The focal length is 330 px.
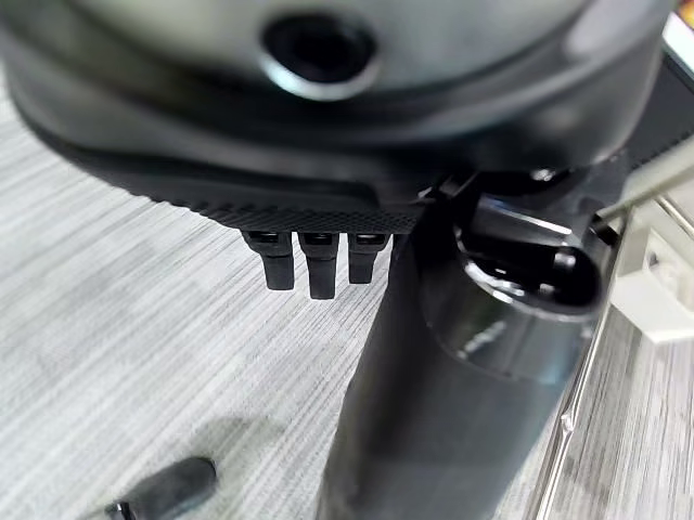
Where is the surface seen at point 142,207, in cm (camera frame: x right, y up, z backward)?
(-43.7, 13.0, -65.2)

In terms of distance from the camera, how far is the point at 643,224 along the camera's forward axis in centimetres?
102.2

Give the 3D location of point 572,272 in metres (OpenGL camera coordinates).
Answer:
(0.041, 0.000, -0.064)

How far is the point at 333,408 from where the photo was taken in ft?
2.20

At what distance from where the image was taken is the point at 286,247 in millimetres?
132

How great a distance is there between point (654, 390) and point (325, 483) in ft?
4.42

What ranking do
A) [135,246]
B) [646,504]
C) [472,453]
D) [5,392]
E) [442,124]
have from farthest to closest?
[646,504] > [135,246] > [5,392] > [472,453] > [442,124]

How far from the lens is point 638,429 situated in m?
0.96

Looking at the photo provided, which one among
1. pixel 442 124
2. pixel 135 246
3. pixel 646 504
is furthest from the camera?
pixel 646 504

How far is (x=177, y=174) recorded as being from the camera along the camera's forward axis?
62 millimetres

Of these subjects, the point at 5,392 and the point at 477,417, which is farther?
the point at 5,392

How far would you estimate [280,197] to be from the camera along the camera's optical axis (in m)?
0.07

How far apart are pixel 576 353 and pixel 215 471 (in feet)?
2.15

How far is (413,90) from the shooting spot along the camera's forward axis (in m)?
0.05

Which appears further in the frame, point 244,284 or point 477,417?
point 244,284

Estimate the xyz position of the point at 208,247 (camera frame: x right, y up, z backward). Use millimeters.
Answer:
(-317, 52, -675)

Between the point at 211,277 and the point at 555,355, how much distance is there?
2.259ft

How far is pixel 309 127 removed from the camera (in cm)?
5.3

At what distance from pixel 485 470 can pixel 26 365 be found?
721 mm

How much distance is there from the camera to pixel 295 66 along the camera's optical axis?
0.155 ft

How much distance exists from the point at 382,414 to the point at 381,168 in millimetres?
58

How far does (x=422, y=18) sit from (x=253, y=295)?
68.4 cm
